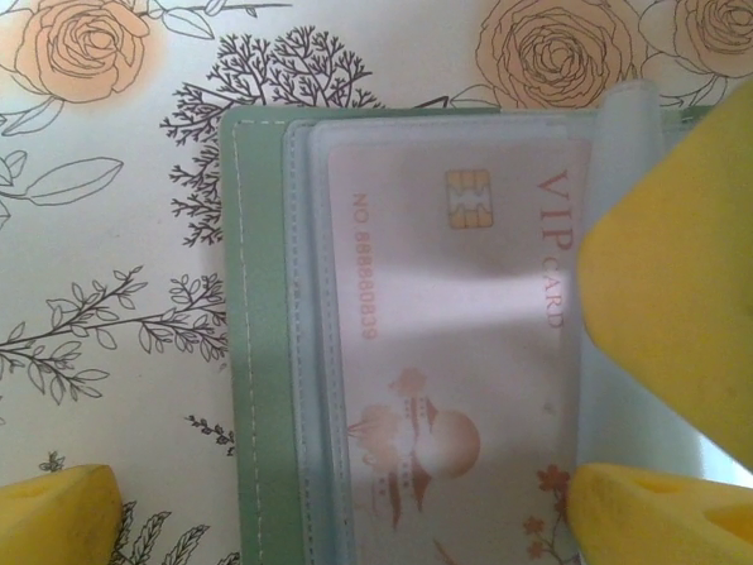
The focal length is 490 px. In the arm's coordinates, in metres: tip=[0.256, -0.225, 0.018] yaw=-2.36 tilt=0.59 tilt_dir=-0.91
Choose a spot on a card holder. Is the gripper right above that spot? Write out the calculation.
Card holder: at (260, 379)
Going straight down, the gripper lands at: (362, 484)
Error right in the picture ≈ -0.019 m
Error up in the picture ≈ 0.020 m
Picture right, in the arm's axes = (cos(yaw), sin(yaw)) = (cos(-2.36), sin(-2.36)) = (-0.710, -0.704)
Picture up, in the arm's axes = (-sin(yaw), cos(yaw)) = (0.704, -0.710)
Move = error right · picture right + error up · picture up = -0.019 · (-0.710, -0.704) + 0.020 · (0.704, -0.710) = (0.028, -0.001) m
New position = tip + move = (0.256, -0.225) + (0.028, -0.001) = (0.284, -0.226) m
Distance to move = √(0.028² + (-0.001)²) = 0.028 m
Lined up (within 0.02 m)? 0.028 ≥ 0.02, so no
